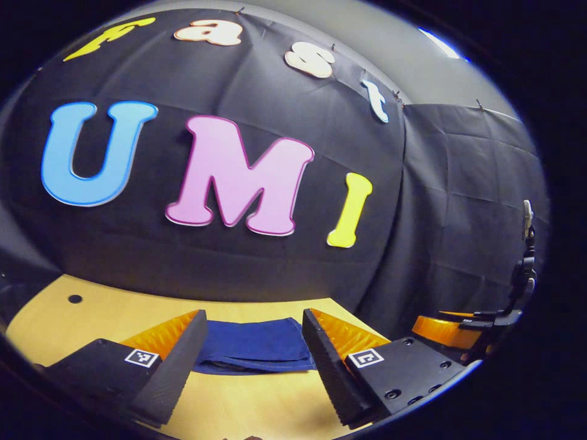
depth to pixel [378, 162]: 64.1 cm.
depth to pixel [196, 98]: 30.2 cm.
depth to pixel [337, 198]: 58.0 cm.
